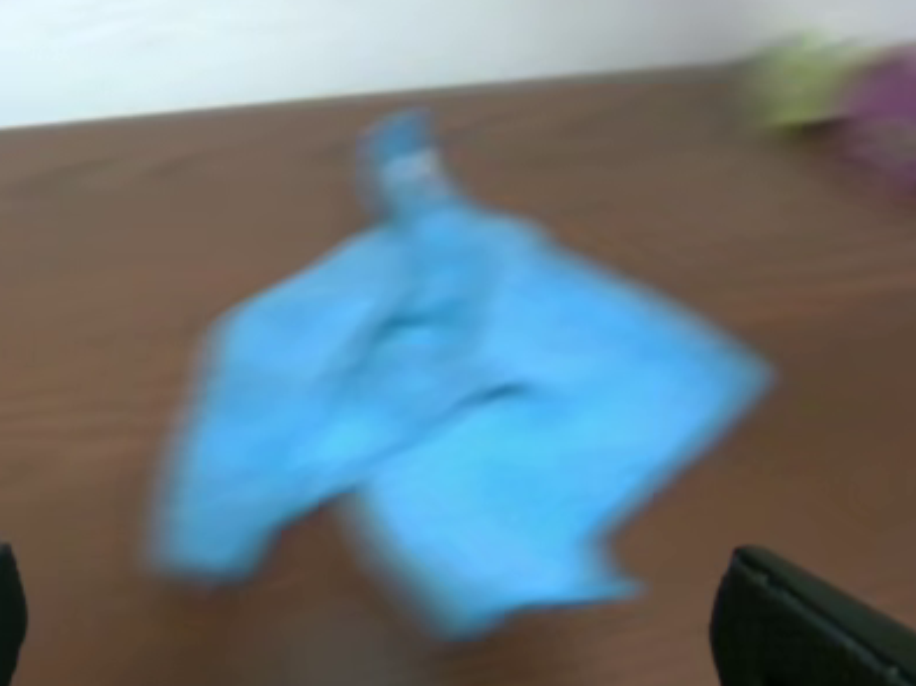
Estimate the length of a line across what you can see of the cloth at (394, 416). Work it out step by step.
Physical size ≈ 22.0 cm
Endpoints: (240, 305), (632, 588)
Apparent size = sqrt((632 - 240)^2 + (588 - 305)^2) = 483 px
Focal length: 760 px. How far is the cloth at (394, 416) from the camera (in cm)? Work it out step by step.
Depth = focal length * physical size / apparent size = 760 * 22.0 / 483 = 34.6 cm
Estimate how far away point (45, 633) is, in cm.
25.5
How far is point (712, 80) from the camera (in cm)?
71.2
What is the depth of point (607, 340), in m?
0.385
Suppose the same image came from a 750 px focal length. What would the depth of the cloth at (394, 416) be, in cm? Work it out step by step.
Depth = focal length * physical size / apparent size = 750 * 22.0 / 483 = 34.2 cm
